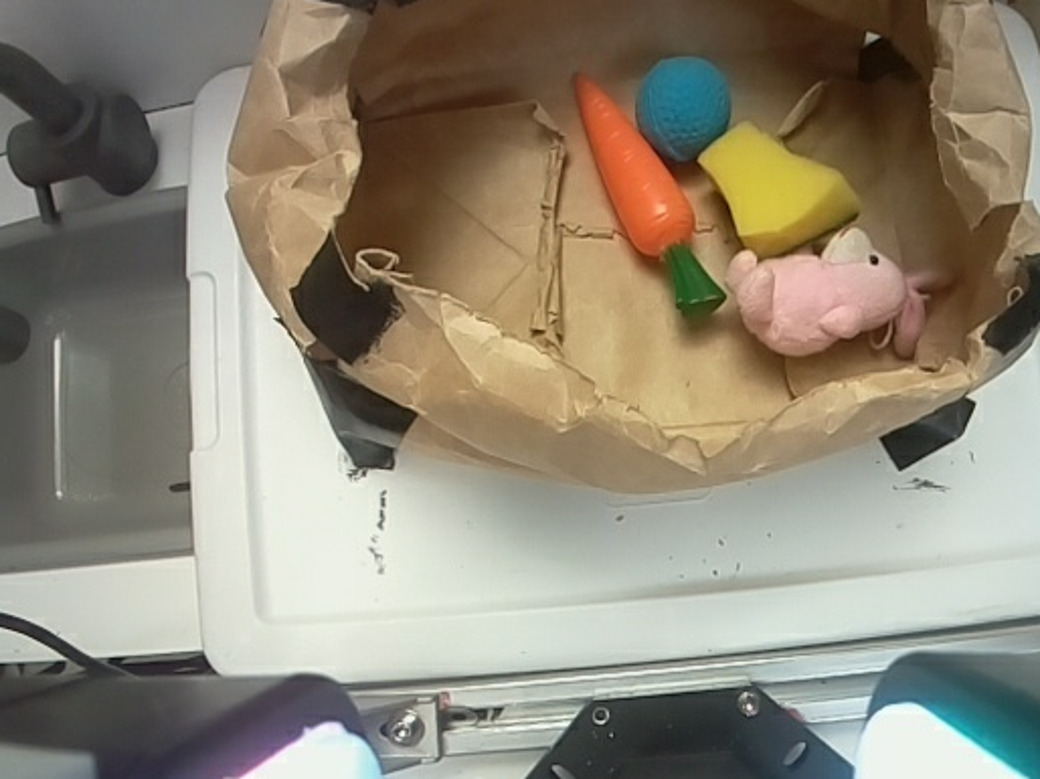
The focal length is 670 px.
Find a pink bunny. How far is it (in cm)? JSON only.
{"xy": [820, 304], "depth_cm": 24.9}
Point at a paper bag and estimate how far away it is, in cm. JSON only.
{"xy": [486, 381], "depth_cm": 16.8}
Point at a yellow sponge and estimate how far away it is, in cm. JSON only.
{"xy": [782, 189], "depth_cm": 25.5}
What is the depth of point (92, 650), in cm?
29.0
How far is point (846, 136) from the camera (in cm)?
28.8
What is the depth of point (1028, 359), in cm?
27.8
